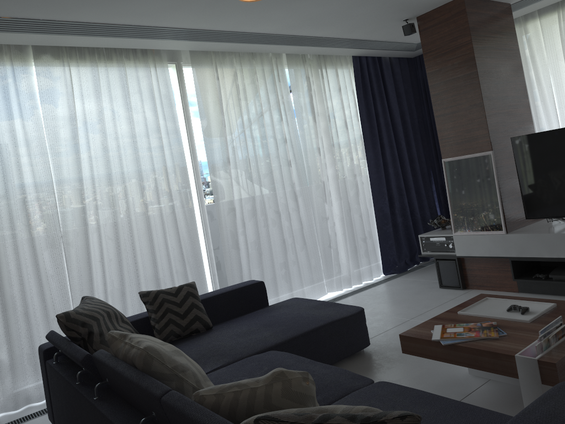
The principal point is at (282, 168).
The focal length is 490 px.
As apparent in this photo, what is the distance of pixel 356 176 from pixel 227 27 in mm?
2306

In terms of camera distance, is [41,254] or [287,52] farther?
[287,52]

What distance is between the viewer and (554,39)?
502cm

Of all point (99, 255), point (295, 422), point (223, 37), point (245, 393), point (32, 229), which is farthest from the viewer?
point (223, 37)

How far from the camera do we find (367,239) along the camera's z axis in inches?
213

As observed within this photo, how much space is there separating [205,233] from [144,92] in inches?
53.4

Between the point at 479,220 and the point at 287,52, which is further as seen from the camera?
the point at 287,52

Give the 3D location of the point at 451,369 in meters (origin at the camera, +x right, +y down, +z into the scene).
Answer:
(0.98, 1.17, 2.84)

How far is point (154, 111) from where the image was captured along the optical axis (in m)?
4.17

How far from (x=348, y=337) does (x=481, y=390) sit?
0.92 meters

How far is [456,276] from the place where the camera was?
14.7 feet

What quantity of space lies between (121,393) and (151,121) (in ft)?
8.46

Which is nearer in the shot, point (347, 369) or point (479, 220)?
point (347, 369)

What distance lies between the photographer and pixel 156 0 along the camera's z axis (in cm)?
319

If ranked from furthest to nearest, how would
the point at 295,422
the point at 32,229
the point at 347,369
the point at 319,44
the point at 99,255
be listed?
the point at 319,44 → the point at 99,255 → the point at 32,229 → the point at 347,369 → the point at 295,422

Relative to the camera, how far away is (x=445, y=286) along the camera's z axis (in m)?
4.58

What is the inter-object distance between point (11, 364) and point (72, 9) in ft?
7.96

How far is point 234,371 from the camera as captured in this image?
2.51 m

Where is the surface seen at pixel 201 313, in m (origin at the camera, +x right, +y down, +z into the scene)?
(-0.56, 0.99, 3.34)

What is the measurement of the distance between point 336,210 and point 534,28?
9.34 ft

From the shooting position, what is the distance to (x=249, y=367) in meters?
2.54

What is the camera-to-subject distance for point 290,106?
5.04 meters

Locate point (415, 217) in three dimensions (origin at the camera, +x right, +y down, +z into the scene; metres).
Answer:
(1.62, 0.60, 5.95)
